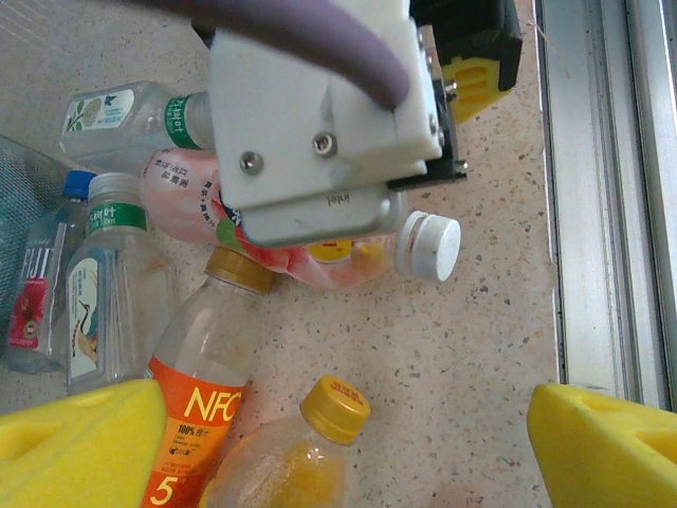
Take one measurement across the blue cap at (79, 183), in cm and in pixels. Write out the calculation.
True span: about 2.2 cm
Edge pixels: (76, 196), (82, 171)
Span in the image = sqrt((82 - 76)^2 + (196 - 171)^2) = 26 px
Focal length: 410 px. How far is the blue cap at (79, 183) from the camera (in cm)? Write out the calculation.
Depth = focal length * true span / span in the image = 410 * 2.2 / 26 = 34.7 cm
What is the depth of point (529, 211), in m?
0.209
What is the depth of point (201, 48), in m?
0.362
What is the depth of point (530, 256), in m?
0.204
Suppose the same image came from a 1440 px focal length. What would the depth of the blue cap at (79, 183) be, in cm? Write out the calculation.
Depth = focal length * true span / span in the image = 1440 * 2.2 / 26 = 121.8 cm
